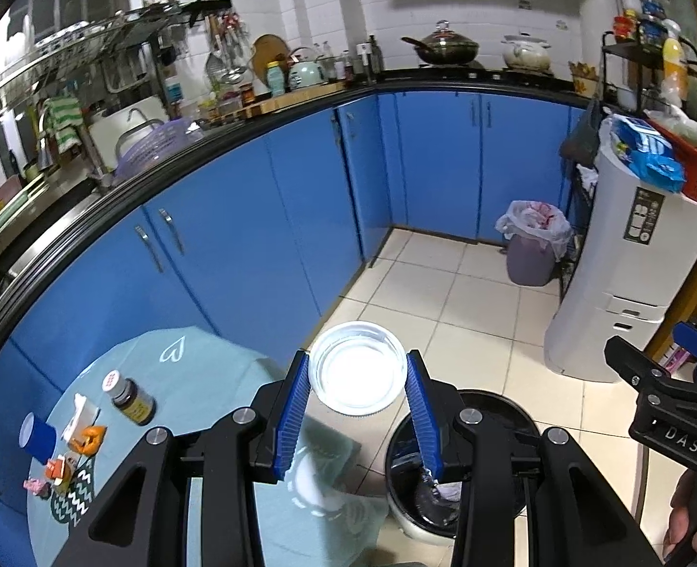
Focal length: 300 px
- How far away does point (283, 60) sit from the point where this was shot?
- ~118.1 cm.
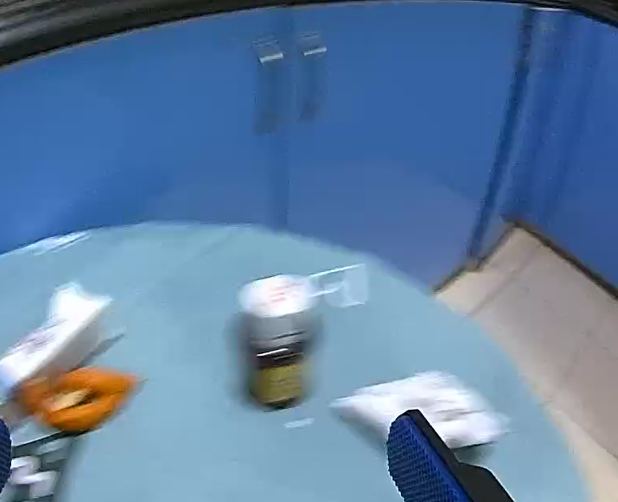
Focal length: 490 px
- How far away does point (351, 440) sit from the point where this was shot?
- ~25.9 cm.
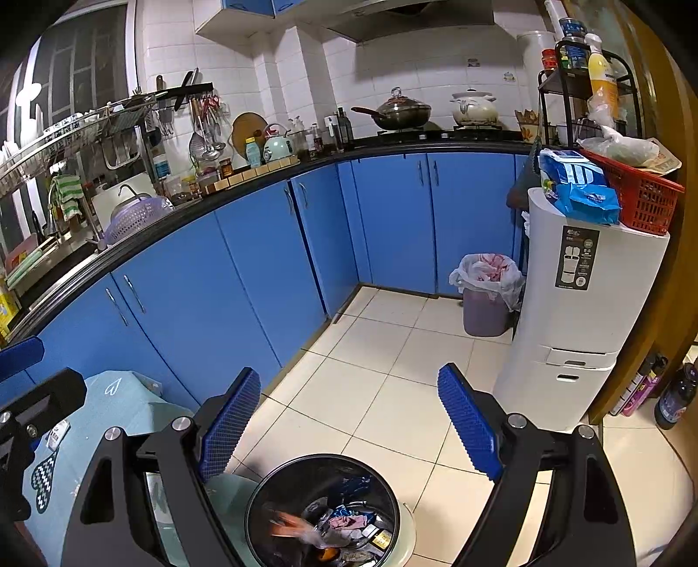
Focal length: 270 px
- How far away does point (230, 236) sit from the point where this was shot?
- ~79.5 cm.
